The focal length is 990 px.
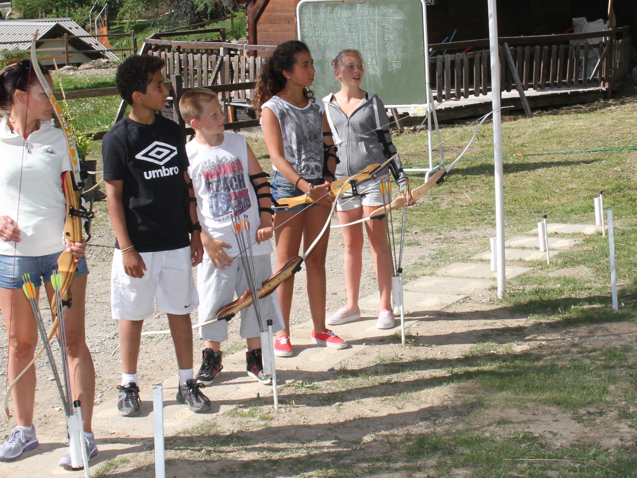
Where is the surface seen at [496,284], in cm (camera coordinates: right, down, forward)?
(128, 33, 707)

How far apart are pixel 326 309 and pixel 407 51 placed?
5870 mm

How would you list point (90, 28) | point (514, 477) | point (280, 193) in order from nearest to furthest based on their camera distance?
point (514, 477), point (280, 193), point (90, 28)

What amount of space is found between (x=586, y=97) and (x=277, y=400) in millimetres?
15452

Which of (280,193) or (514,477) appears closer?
(514,477)

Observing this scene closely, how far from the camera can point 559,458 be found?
407 centimetres

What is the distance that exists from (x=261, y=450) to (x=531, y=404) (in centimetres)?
130

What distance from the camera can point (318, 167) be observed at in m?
5.68

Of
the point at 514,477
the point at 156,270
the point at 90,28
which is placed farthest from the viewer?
the point at 90,28

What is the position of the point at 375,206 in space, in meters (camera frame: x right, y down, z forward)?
(0.34, -0.19, 5.91)

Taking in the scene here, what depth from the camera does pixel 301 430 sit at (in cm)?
465

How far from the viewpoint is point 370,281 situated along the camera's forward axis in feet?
25.3

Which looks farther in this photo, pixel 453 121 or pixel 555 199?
pixel 453 121

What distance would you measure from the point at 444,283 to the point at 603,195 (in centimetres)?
353

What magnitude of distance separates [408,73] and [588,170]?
7.96 ft

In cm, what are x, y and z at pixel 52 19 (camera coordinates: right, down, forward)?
(-1259, -1044, 4742)

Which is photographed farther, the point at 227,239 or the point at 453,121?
the point at 453,121

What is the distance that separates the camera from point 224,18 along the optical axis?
49.9 meters

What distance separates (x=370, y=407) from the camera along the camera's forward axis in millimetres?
4880

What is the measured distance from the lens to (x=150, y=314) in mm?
4928

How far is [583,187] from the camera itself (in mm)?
10312

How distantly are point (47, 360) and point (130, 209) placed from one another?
156 cm

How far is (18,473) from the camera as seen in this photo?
432cm
